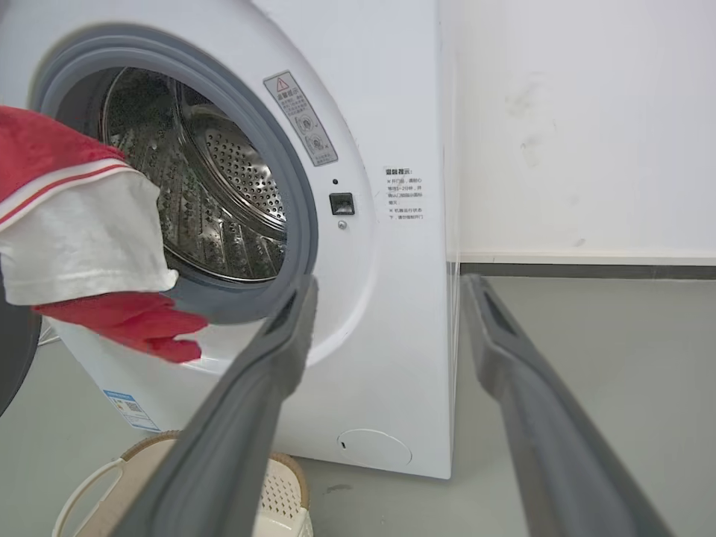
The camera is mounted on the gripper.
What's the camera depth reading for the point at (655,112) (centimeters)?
69.3 centimeters
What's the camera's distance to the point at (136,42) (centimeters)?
31.9 centimeters
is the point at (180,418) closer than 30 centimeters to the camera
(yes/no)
no
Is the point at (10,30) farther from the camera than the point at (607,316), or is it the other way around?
the point at (607,316)
